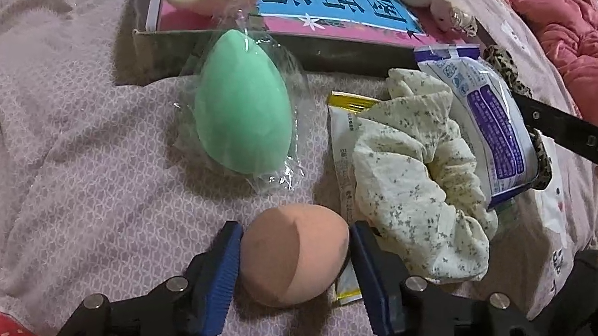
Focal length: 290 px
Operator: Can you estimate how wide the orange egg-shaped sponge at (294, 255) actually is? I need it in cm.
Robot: Close to 3.9 centimetres.
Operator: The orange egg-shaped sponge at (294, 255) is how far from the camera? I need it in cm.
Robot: Around 9.5 centimetres.
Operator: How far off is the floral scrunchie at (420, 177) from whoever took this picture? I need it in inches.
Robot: 4.8 inches or so.
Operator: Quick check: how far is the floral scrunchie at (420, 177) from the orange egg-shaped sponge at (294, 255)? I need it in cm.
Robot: Looks like 6.6 centimetres.
